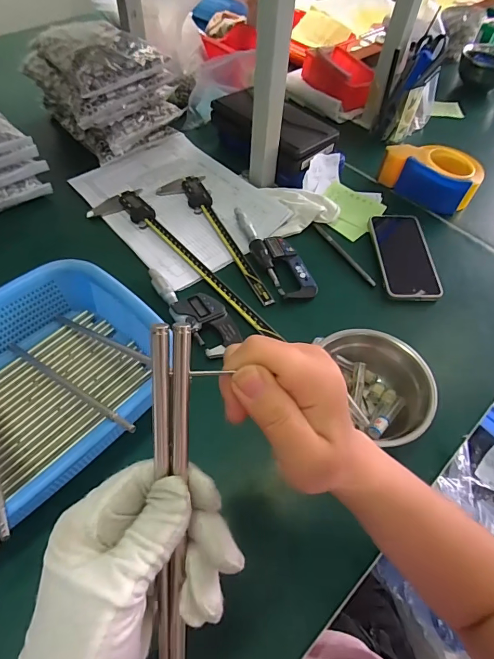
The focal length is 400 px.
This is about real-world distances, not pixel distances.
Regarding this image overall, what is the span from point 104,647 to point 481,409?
0.417 metres

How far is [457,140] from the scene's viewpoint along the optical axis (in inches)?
35.82

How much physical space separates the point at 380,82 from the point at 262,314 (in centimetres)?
47.5

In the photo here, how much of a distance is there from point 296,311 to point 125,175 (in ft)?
1.195

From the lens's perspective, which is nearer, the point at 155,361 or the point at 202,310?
the point at 155,361

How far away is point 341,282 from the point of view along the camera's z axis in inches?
20.94

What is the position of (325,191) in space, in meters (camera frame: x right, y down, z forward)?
(0.122, -0.214, 0.620)

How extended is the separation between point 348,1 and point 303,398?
131.0 centimetres

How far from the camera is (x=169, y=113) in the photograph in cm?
66.5

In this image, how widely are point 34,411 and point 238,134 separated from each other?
1.788ft

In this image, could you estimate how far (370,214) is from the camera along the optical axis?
0.598 metres

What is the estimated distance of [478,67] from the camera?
0.797 meters

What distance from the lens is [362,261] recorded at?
0.555m

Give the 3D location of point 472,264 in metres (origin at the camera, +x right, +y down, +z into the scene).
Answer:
(0.312, -0.090, 0.553)

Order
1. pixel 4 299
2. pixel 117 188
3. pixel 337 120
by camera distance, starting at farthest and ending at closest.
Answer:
1. pixel 337 120
2. pixel 117 188
3. pixel 4 299

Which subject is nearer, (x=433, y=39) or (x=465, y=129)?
(x=433, y=39)

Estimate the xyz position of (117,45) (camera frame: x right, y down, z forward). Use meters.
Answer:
(-0.188, -0.412, 0.585)

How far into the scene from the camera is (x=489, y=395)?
43.9 centimetres

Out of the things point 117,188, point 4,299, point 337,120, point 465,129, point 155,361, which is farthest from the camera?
point 465,129

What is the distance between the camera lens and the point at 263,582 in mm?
352

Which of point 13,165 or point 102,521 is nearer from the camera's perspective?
point 102,521

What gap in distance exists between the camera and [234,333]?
477mm

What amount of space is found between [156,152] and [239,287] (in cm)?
32.1
